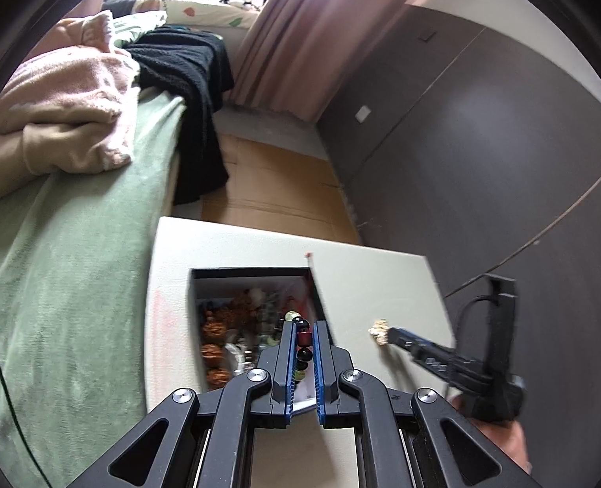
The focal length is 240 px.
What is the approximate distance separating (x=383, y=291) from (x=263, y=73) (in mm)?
1357

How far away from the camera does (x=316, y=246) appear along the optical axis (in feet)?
1.008

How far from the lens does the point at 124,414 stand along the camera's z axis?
11.5 cm

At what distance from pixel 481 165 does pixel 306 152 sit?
94.4cm

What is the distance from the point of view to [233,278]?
17.9cm

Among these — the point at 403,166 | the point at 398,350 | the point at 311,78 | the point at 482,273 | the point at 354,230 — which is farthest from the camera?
the point at 311,78

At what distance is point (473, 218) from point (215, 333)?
770 millimetres

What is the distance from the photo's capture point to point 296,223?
3.145ft

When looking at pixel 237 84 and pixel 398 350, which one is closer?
pixel 398 350

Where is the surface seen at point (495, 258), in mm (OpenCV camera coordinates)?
(565, 27, 534)

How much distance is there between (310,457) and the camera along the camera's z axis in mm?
156

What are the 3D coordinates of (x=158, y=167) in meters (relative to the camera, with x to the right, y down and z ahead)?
(-0.195, -0.109, 0.283)

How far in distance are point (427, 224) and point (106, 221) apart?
873 millimetres

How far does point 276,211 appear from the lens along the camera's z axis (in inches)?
37.34

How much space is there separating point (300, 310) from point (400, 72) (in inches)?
49.21

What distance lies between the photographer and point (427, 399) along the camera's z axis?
5.9 cm

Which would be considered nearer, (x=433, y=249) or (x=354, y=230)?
(x=433, y=249)

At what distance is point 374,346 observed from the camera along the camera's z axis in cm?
26.1

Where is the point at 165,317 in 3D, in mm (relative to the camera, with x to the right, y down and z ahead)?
(-115, 60, 177)

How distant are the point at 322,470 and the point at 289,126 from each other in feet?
5.230

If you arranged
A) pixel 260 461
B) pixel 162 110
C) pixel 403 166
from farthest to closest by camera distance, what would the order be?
pixel 403 166
pixel 162 110
pixel 260 461

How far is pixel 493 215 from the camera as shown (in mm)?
553

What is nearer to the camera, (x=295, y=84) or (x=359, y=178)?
(x=359, y=178)
